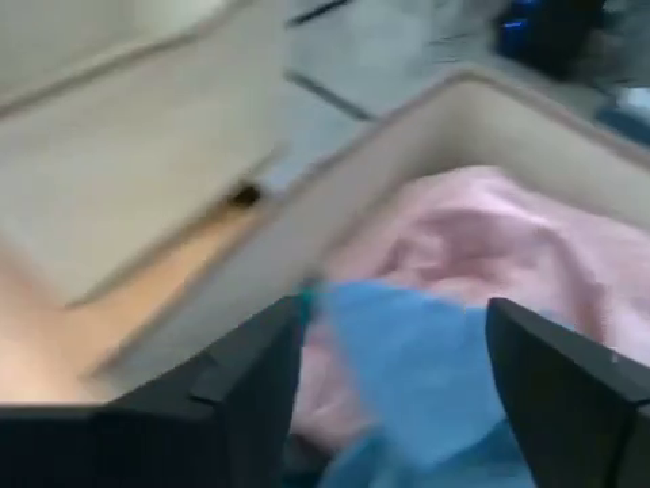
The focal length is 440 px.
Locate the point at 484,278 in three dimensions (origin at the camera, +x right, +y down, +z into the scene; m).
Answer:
(0.093, 0.020, 0.250)

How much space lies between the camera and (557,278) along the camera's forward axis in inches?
9.36

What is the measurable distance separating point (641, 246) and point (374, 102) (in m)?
1.843

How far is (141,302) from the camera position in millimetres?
412

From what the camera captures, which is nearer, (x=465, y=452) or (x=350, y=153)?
(x=465, y=452)

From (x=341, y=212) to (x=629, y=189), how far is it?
187 millimetres

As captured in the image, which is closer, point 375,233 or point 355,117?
point 375,233

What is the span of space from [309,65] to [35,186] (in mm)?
1997

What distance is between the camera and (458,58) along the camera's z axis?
7.515 feet

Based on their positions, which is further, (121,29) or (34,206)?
(121,29)

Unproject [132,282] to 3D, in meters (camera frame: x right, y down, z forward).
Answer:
(-0.180, 0.036, 0.424)

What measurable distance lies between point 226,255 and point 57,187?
0.178 m

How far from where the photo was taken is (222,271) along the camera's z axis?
0.689 feet

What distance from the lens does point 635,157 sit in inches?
10.13

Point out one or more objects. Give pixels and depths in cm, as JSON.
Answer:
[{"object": "blue garment", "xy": [420, 366], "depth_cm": 20.6}]

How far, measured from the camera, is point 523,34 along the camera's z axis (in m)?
2.174

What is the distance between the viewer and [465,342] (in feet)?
0.668

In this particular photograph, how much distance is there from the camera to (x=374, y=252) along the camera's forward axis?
0.282 m
